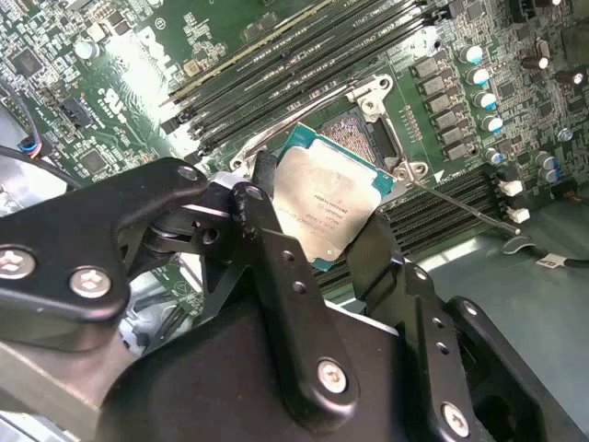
> Determine the distance from the spot at (15,79) to the spot at (506,99). Use cm.
27.2 cm
> Is the spot at (257,278) at less than 3.7 cm from the camera?
no
> What's the depth to the spot at (15,79) in cm?
19.6 cm
> What's the distance to the spot at (300,206) from the camera position in cm?
14.4 cm
> Along the viewing direction, how far away is the spot at (543,197) in cm?
23.2 cm
> Guess how far the spot at (497,123) is from the lens. Use cm.
20.1 cm
> Checking: how far is the spot at (483,196) from my camera right now in cm?
22.8 cm
> Find the depth of the spot at (506,99). Use cm.
20.4 cm
